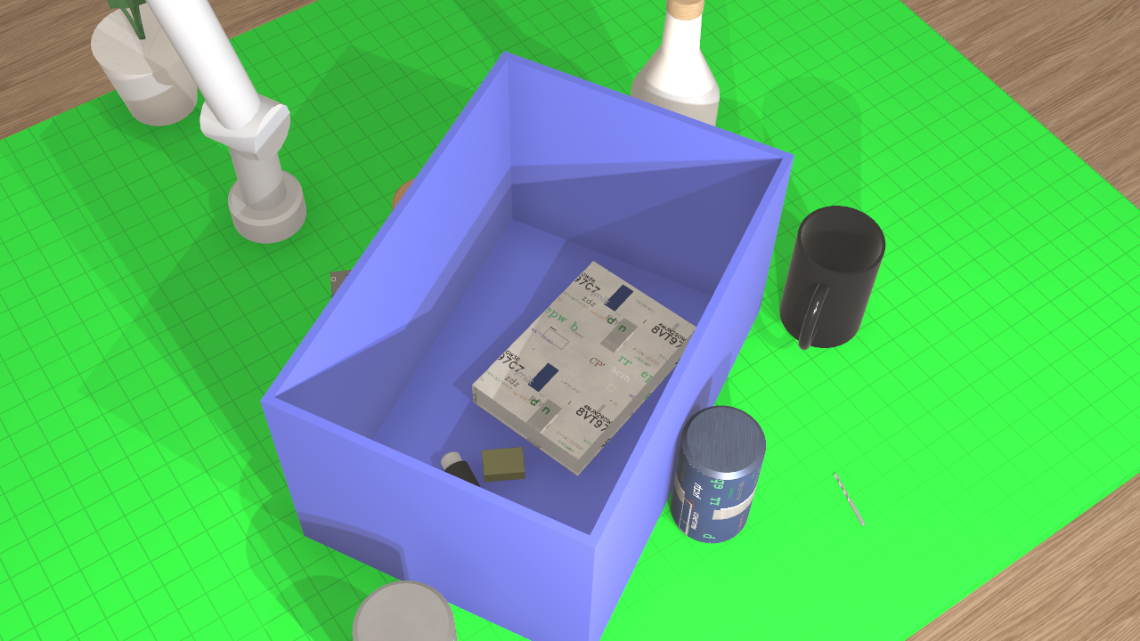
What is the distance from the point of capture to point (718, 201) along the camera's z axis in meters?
1.210

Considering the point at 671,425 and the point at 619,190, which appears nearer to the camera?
the point at 671,425

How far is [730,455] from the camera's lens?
1.092 meters

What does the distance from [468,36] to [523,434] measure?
490mm

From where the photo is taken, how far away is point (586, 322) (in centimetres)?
126.7

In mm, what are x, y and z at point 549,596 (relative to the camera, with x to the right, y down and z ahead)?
(-15, 202, 1042)

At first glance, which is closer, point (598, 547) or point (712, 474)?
point (598, 547)

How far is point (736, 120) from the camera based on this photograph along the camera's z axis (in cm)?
144.7

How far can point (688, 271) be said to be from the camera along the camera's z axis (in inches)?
51.49

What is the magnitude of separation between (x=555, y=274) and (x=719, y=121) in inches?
10.12

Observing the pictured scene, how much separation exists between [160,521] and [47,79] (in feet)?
5.434

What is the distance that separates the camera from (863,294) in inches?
48.66

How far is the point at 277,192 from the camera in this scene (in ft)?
4.328

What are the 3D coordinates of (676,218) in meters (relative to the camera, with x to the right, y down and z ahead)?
(0.094, -0.090, 1.254)

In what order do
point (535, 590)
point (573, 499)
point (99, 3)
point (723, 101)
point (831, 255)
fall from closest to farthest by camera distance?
point (535, 590) < point (573, 499) < point (831, 255) < point (723, 101) < point (99, 3)

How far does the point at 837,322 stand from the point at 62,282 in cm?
71.4

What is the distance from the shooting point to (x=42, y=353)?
1.279m
